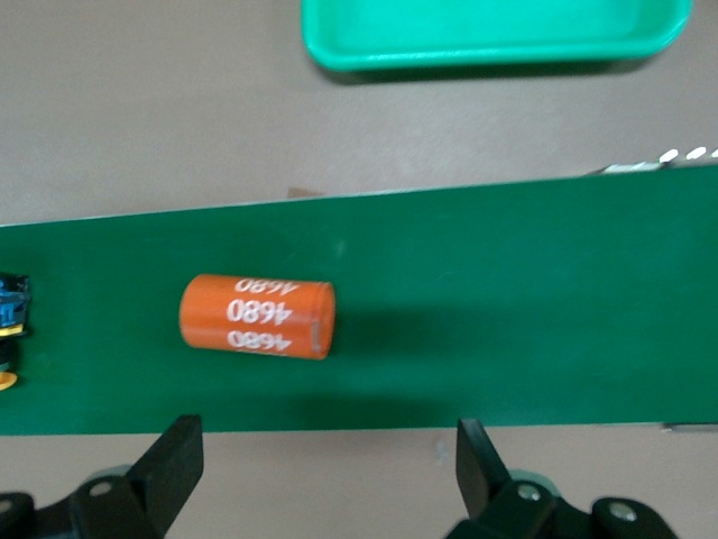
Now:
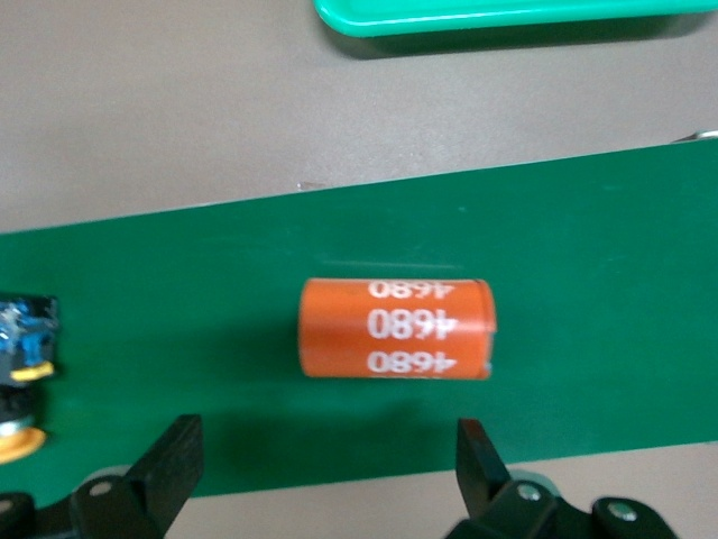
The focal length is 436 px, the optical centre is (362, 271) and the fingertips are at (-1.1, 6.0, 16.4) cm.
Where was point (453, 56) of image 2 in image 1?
[425, 85]
